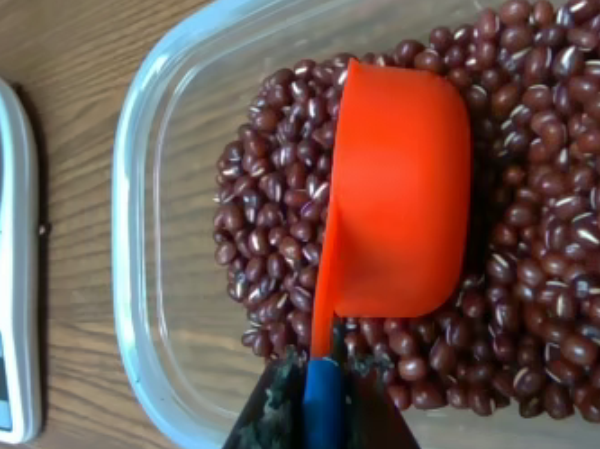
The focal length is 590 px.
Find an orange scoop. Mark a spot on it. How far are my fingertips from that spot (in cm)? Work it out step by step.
Where the fingertips would meet: at (337, 392), depth ≈ 9.5 cm
Orange scoop: at (402, 159), depth ≈ 12.0 cm
Forward = object depth - fingertip depth = 12.0 - 9.5 = 2.5 cm
Right of the fingertips ≈ 1.3 cm
Down from the fingertips ≈ -3.9 cm
Straight-line distance = √(forward² + right² + down²) = √(2.5² + 1.3² + (-3.9)²) = 4.8 cm
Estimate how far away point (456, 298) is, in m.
0.135
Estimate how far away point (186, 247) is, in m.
0.262
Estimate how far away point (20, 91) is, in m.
0.371
